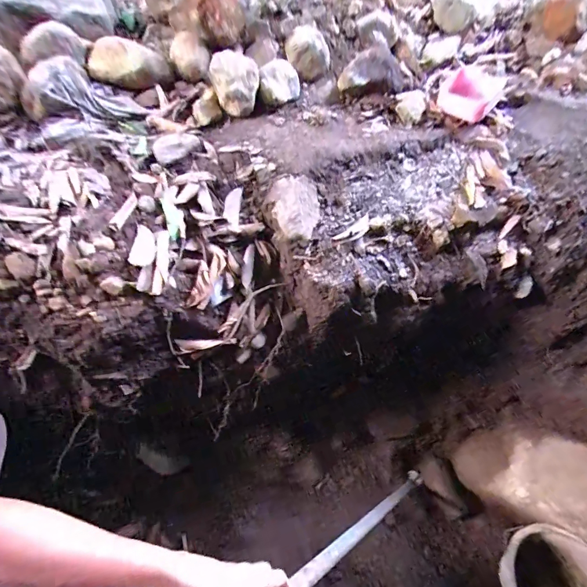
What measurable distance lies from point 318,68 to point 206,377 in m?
0.775

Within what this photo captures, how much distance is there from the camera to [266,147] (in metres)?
0.798

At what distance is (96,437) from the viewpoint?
74.7 centimetres

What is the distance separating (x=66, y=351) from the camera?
25.23 inches

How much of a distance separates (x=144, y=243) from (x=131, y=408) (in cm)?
34.3

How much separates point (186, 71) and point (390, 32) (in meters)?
0.554

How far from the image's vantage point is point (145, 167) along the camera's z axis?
797mm

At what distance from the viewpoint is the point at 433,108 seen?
2.862 feet

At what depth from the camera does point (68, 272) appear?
634mm

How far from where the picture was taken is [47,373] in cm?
69.2

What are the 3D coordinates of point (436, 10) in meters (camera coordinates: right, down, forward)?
(0.407, -0.807, 1.046)

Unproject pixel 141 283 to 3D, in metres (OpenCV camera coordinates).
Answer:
(-0.268, -0.017, 0.647)

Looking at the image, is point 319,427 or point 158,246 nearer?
point 158,246

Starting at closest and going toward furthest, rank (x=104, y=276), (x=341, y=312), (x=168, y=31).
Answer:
(x=104, y=276) → (x=341, y=312) → (x=168, y=31)

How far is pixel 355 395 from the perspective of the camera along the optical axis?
99.7 centimetres

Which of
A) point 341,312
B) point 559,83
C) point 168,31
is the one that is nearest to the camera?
point 341,312

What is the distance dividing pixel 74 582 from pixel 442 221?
79.7cm

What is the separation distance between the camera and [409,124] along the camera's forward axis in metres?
0.866

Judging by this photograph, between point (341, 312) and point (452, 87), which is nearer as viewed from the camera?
point (341, 312)

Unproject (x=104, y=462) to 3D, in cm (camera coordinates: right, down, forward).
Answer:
(-39.4, 35.2, 76.6)

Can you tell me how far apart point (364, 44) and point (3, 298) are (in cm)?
98.7

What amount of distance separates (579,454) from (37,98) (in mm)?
1589
